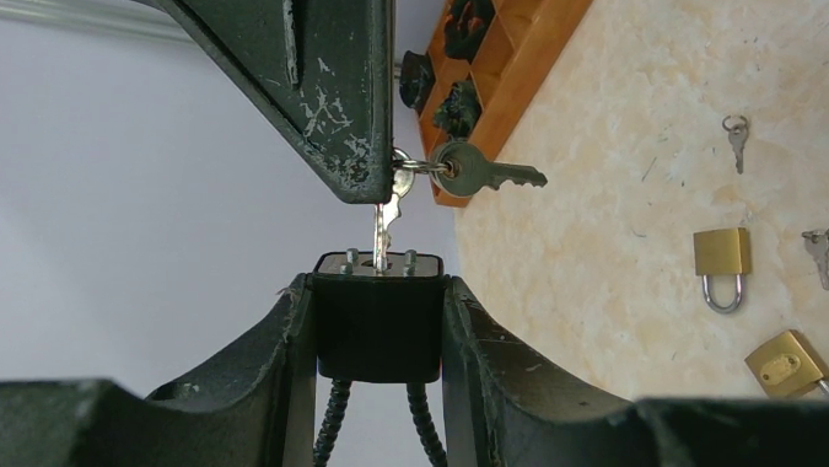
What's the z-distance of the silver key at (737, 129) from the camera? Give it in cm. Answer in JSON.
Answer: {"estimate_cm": 36.6}
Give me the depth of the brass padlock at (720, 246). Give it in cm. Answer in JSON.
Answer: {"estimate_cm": 36.1}
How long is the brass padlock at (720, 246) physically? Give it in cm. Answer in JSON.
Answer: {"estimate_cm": 5.7}
